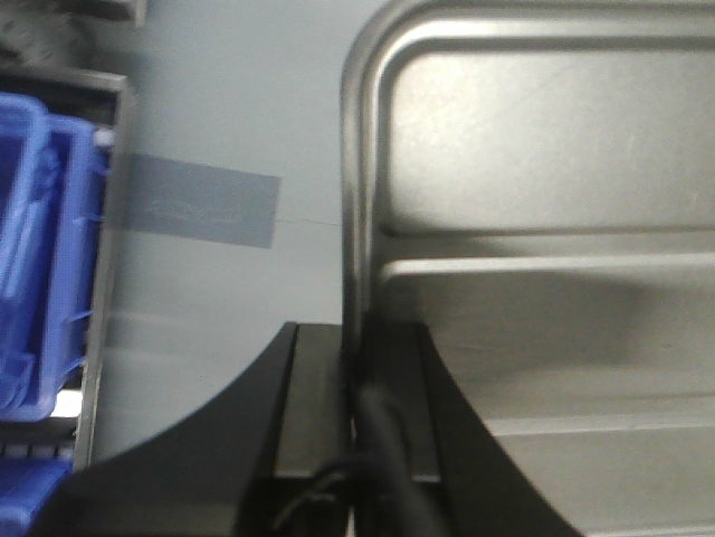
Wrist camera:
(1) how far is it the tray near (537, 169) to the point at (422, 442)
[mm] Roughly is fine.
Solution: about 70 millimeters
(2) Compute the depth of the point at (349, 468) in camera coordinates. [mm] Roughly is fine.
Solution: about 77 millimeters
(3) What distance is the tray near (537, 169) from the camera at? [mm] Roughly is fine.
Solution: about 119 millimeters
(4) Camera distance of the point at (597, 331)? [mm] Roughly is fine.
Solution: about 140 millimeters
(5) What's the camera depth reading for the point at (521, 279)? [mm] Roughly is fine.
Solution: about 131 millimeters
